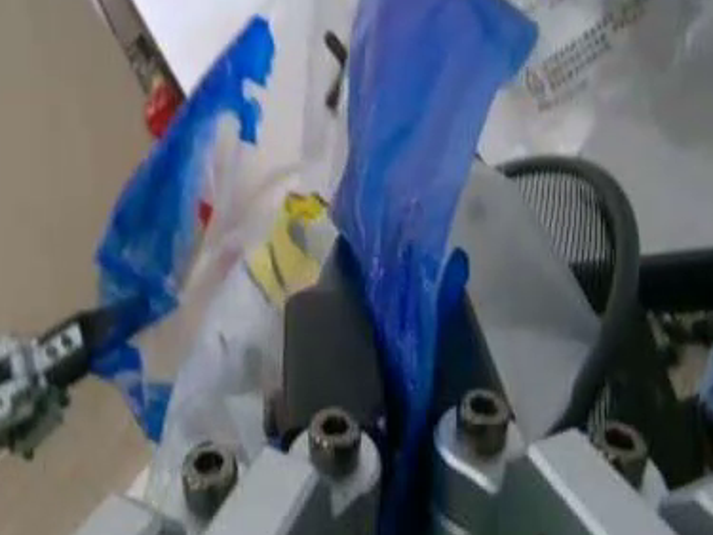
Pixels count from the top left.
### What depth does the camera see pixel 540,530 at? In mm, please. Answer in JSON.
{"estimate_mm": 85}

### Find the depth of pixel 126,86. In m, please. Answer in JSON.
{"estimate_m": 2.37}

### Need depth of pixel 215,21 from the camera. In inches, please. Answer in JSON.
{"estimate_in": 35}

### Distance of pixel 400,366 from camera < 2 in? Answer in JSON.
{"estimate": false}

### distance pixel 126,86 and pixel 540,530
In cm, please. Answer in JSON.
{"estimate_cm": 253}

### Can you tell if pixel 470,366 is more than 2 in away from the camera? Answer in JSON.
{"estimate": true}

